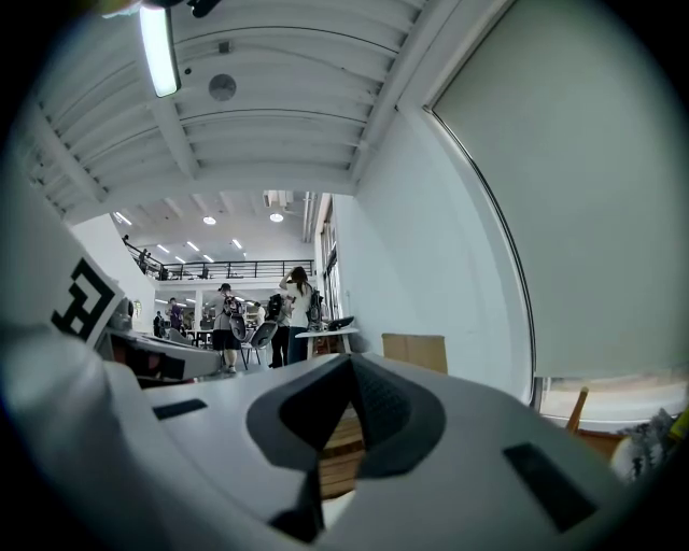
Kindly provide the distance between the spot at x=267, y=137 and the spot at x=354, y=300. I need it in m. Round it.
2.1
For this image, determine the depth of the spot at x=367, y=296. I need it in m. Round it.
1.7
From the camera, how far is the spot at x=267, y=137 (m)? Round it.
1.2
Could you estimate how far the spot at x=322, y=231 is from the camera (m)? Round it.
6.6
